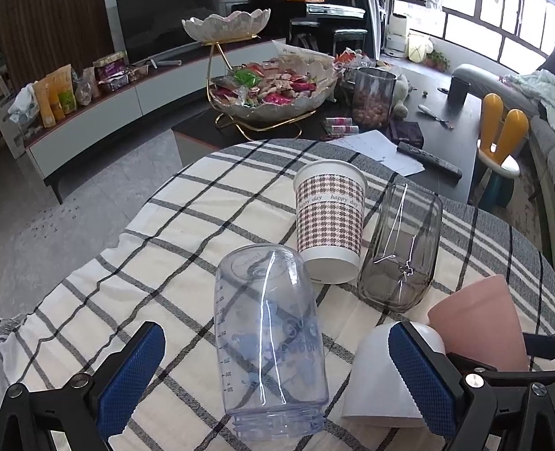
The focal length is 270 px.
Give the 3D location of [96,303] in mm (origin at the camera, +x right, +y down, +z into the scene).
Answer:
(-179, 73, 216)

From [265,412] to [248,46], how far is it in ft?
6.91

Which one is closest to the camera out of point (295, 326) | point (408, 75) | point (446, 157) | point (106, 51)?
point (295, 326)

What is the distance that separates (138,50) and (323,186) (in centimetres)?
173.0

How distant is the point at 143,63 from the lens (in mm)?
1261

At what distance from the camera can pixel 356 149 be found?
0.52 metres

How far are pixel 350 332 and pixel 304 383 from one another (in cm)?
8.8

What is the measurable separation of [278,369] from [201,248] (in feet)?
0.52

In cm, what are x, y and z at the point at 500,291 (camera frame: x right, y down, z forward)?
(15.9, 4.3, 14.0)

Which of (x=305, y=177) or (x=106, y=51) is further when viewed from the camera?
(x=106, y=51)

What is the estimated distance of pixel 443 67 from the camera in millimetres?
3099

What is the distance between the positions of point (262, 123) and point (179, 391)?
18.78 inches

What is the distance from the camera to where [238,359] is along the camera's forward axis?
5.28 inches

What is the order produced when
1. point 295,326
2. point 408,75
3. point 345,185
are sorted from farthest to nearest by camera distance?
point 408,75 > point 345,185 > point 295,326

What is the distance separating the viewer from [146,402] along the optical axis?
0.522 feet

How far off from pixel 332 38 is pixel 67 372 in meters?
2.64

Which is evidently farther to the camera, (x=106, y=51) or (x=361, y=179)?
(x=106, y=51)

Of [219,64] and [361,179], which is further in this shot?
[219,64]

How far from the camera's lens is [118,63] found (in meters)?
1.19

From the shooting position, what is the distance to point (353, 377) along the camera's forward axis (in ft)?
0.45

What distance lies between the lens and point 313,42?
6.469ft

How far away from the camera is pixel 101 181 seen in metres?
1.20

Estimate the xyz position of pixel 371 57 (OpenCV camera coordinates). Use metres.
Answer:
(1.068, -1.959, 2.543)
